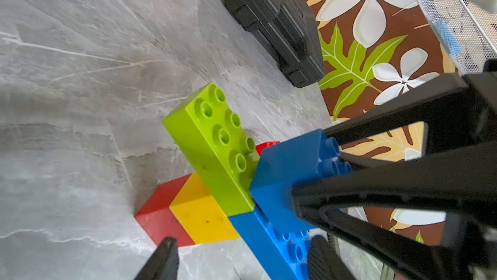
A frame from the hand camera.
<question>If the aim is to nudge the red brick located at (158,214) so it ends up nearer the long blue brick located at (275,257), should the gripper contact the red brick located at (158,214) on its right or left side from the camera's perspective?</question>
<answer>Left</answer>
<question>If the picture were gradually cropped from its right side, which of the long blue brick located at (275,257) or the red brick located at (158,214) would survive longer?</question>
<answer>The red brick</answer>
